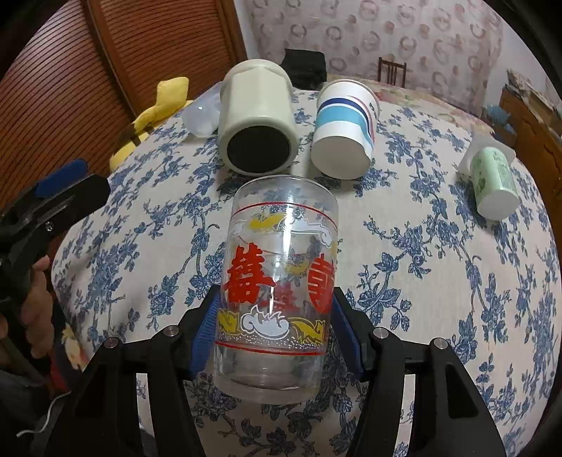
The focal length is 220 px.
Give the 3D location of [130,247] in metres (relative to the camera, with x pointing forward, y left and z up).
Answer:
(0.184, 0.146, -0.014)

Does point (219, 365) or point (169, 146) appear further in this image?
point (169, 146)

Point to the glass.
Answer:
(277,291)

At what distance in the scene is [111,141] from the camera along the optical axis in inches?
23.53

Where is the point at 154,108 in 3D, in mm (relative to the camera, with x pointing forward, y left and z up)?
(507, 372, 382)

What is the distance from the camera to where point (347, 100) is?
0.156 metres

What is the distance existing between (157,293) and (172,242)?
48 millimetres

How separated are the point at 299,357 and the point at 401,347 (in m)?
0.041

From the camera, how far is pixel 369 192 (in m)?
0.173

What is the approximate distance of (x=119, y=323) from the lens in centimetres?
14.0

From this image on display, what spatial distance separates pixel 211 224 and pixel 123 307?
4.44 inches

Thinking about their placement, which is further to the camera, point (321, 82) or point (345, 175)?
point (321, 82)

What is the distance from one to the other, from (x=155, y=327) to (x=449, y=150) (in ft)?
1.179

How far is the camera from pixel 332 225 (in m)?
0.104

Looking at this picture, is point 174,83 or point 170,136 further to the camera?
point 174,83

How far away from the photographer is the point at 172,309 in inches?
5.65

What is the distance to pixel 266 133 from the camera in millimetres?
157

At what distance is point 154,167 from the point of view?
0.841 ft
